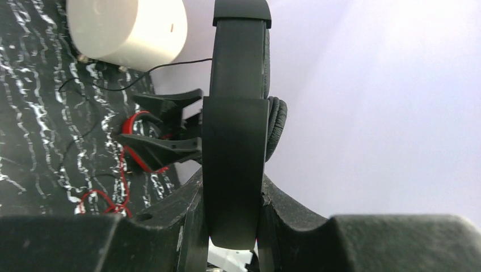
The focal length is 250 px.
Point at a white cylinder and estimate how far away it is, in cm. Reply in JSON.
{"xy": [129, 32], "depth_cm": 52.1}
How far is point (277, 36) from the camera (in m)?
0.717
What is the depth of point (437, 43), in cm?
57.4
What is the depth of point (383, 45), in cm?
61.5
